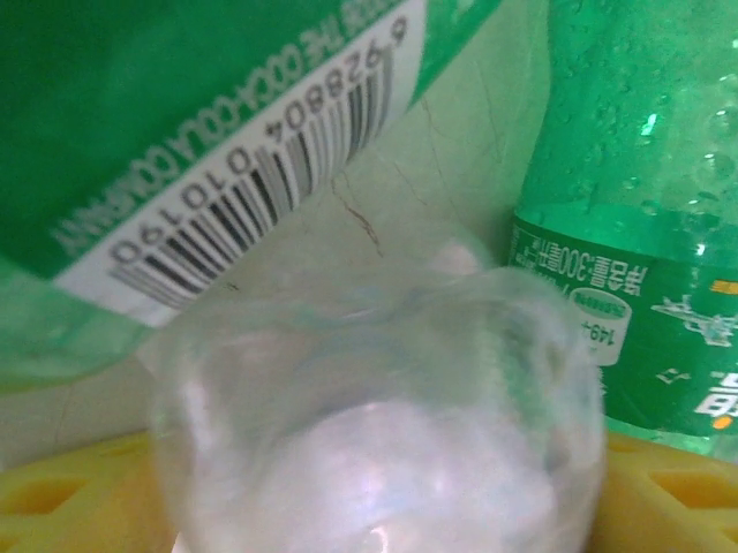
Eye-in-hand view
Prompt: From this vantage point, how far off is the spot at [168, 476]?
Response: Approximately 83 mm.

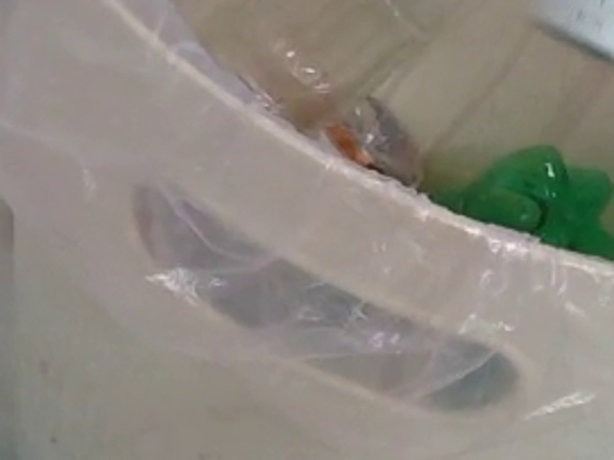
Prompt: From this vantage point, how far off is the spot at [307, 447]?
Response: Approximately 207 mm.

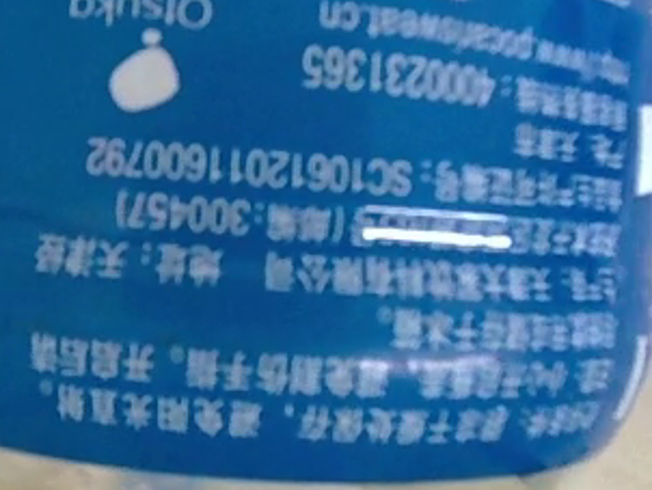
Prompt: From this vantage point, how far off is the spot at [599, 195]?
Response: Approximately 68 mm.

